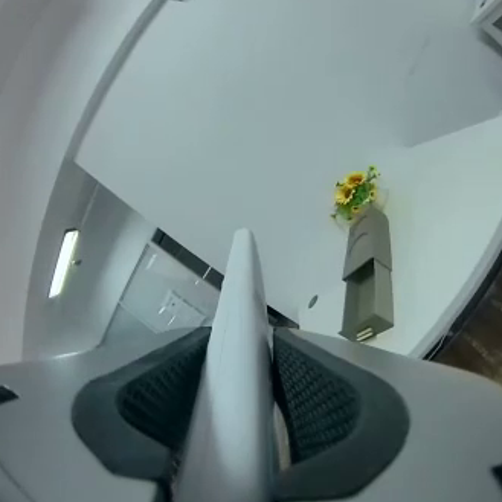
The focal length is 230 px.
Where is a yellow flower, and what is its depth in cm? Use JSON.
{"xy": [354, 193], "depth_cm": 74.4}
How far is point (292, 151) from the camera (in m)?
0.898
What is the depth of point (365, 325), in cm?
40.9
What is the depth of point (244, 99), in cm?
91.1
